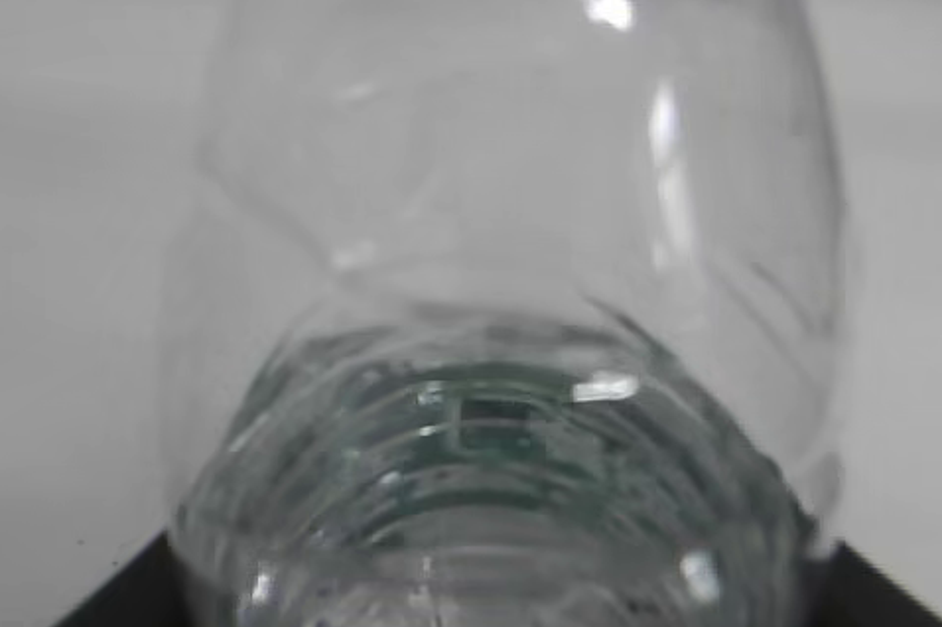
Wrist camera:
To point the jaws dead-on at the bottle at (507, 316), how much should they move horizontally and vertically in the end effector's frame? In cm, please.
right by 0.8 cm, down by 3.9 cm
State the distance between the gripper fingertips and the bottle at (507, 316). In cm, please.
16.1 cm
